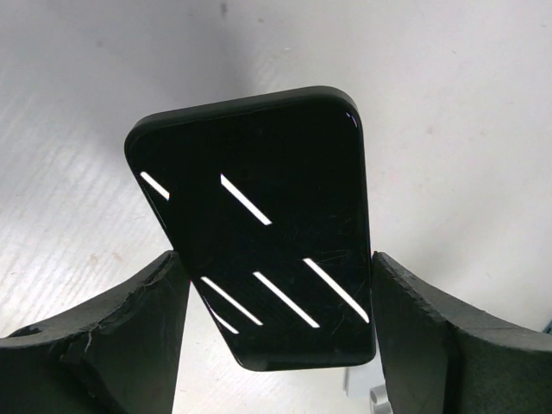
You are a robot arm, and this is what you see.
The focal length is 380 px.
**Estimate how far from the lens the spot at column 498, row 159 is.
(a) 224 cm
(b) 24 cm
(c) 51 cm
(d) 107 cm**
(b)

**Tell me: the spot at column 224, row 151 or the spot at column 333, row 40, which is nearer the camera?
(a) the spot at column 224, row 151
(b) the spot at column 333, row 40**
(a)

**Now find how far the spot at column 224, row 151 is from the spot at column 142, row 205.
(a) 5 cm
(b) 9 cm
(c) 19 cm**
(b)

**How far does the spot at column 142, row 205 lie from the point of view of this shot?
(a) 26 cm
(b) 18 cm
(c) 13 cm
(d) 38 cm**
(b)

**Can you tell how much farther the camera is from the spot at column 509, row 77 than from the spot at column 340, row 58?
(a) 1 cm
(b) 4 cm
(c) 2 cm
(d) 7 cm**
(b)

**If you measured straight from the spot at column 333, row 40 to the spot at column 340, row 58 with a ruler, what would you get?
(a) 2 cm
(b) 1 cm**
(b)

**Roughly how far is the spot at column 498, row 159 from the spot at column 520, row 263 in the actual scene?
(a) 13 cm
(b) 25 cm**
(a)

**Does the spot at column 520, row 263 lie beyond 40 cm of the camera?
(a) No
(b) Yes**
(a)

